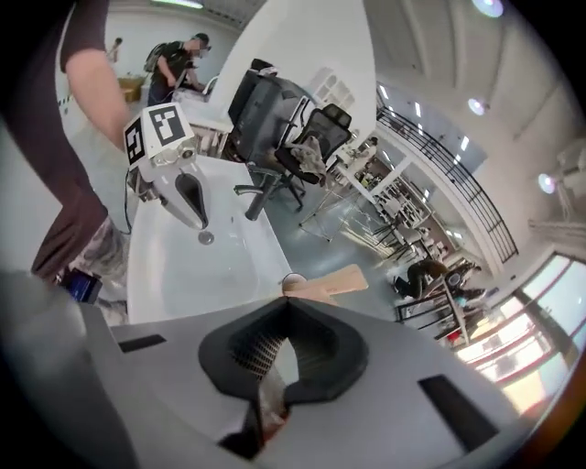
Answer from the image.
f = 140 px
Which is the far one, the spot at [338, 105] or the drain at pixel [207, 239]? the spot at [338, 105]
What's the depth of the spot at [234, 156] in this frame? 1.39 m
If I'm looking through this camera, how far away is the spot at [405, 131]? 3.75 m
Which object lies further away from the lens, the spot at [287, 231] or the spot at [251, 191]? the spot at [287, 231]
Can you tell me whether the spot at [224, 245] or the spot at [348, 230] is closer to the camera? the spot at [224, 245]
